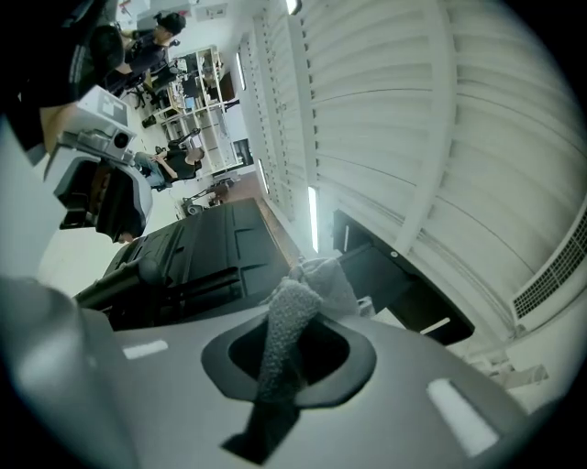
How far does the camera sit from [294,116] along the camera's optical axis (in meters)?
2.019

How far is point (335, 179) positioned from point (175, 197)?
3556mm

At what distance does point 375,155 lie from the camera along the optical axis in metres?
1.109

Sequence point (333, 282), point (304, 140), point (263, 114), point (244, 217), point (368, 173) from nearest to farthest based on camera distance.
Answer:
point (333, 282)
point (244, 217)
point (368, 173)
point (304, 140)
point (263, 114)

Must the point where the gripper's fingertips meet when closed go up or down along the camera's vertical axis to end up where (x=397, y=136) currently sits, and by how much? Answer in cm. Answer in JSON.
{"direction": "up", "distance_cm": 82.9}

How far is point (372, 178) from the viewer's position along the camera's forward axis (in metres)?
1.259

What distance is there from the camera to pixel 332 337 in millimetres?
68

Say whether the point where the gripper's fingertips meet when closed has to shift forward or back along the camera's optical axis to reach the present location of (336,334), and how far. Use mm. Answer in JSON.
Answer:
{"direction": "back", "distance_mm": 41}

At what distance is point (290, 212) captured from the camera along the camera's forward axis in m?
4.002

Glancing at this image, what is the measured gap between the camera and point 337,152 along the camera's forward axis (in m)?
1.557

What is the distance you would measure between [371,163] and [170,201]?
12.239 feet

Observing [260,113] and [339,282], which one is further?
[260,113]

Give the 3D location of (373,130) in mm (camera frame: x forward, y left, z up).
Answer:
(996, -734, 936)

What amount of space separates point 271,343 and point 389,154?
1.452 metres

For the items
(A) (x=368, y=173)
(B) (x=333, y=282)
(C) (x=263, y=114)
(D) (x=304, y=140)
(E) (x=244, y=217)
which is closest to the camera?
(B) (x=333, y=282)

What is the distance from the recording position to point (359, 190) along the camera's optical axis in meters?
1.513

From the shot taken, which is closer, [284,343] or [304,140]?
[284,343]

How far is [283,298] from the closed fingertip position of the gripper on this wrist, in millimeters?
26

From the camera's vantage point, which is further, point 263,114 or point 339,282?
point 263,114

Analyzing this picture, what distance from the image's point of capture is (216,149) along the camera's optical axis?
358.9 cm

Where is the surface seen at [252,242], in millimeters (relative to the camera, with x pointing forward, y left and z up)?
(376, 113, -27)

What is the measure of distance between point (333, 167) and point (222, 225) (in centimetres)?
177.5

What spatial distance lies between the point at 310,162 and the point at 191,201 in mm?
3331

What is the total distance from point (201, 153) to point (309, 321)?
2587 mm

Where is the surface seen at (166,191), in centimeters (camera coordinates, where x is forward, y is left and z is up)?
(234.5, 278.0, 89.1)

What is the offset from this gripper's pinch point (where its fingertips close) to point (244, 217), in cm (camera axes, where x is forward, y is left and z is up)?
(38.0, 17.1, 10.8)

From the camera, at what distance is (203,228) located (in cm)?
43.0
